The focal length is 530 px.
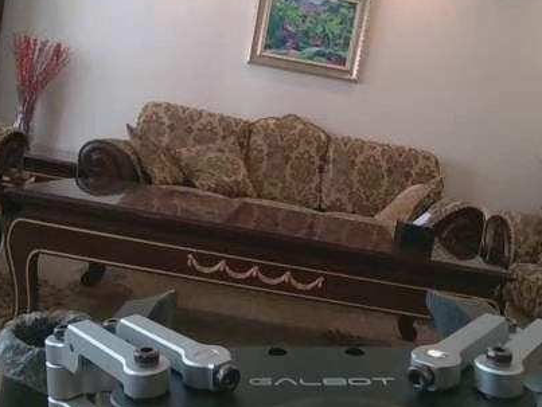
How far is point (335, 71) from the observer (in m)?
3.796

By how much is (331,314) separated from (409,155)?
4.626ft

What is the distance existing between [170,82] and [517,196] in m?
2.689

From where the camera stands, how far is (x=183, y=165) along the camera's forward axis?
10.918ft

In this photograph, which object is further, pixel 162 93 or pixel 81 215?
pixel 162 93

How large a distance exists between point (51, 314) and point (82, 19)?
9.889ft

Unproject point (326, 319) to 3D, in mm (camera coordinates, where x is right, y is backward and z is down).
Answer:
(279, -2681, 580)

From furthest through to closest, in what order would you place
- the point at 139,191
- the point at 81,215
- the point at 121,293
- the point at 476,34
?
1. the point at 476,34
2. the point at 121,293
3. the point at 139,191
4. the point at 81,215

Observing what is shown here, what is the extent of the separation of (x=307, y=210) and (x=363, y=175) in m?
0.455

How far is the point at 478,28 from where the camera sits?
3747 mm

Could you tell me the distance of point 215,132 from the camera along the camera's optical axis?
139.73 inches

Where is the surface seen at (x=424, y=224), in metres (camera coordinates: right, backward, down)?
(0.577, -1.981, 0.080)

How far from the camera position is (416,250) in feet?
6.285

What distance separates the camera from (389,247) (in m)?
1.883

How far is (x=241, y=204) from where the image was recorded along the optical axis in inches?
94.26

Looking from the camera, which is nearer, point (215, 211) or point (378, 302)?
point (378, 302)

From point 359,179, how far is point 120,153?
60.88 inches

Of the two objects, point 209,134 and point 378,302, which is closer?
point 378,302

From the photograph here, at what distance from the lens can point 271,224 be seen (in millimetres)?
1920

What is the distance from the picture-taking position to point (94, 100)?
3.855 meters

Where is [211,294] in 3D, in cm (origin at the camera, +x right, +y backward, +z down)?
(-29.9, -271.4, 46.3)

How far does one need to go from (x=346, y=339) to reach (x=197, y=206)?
931mm

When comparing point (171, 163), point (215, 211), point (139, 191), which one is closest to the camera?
point (215, 211)
